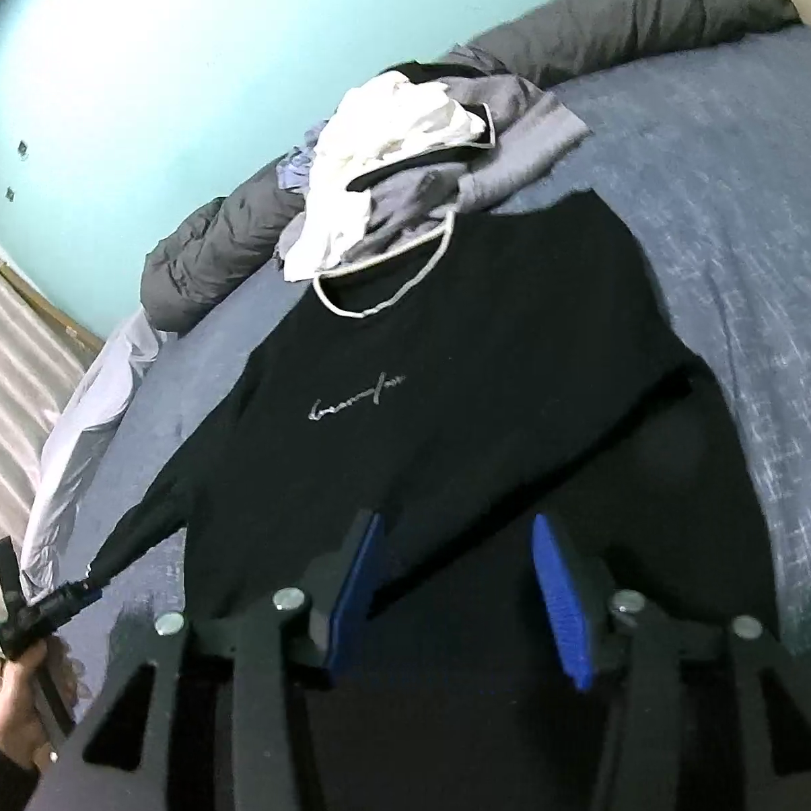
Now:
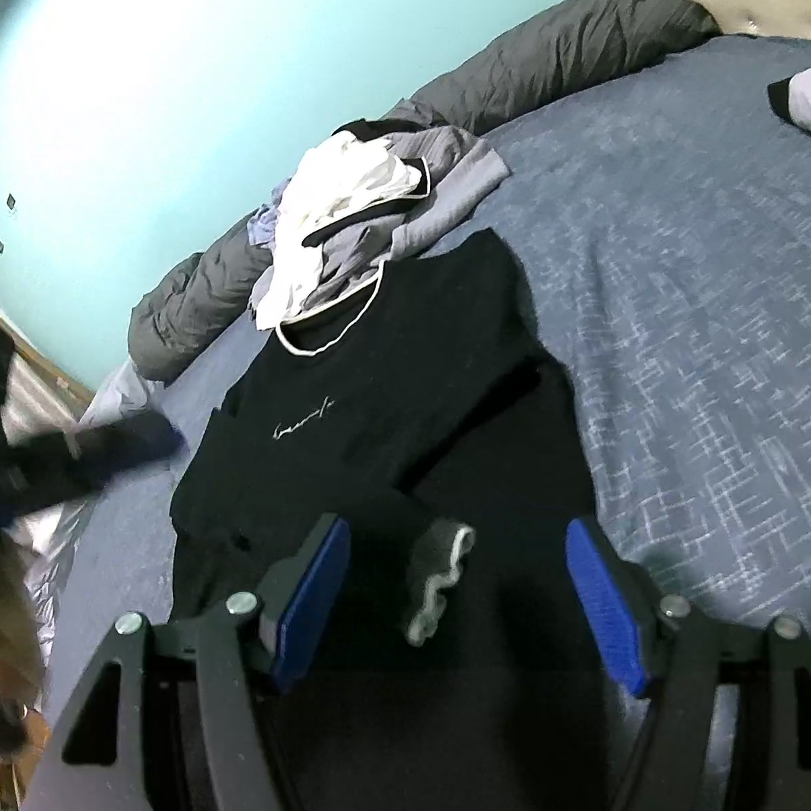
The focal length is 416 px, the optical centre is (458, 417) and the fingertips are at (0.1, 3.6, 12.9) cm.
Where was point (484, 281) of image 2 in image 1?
[591, 253]
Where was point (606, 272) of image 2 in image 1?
[745, 265]
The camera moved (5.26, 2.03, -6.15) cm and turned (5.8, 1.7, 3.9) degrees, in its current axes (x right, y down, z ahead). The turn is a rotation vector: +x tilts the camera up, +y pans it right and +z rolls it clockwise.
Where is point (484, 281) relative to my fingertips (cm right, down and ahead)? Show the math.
Match in image 1: (591, 253)
Lens distortion: too large to triangulate
Depth ≈ 29.8 cm
Right of the camera ≈ 2.0 cm
Down from the camera ≈ -10.1 cm
From the fingertips = (right, down, depth) - fingertips = (2.0, -10.1, 29.8) - (0.1, 3.6, 12.9) = (1.9, -13.7, 16.9) cm
Between the fingers? no
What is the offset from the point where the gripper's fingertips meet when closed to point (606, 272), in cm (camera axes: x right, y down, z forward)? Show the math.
Match in image 1: (745, 265)
Lens distortion: too large to triangulate
Depth ≈ 25.9 cm
Right of the camera ≈ 10.1 cm
Down from the camera ≈ -9.9 cm
From the fingertips = (right, down, depth) - fingertips = (10.1, -9.9, 25.9) - (0.1, 3.6, 12.9) = (10.0, -13.5, 13.0) cm
Between the fingers? no
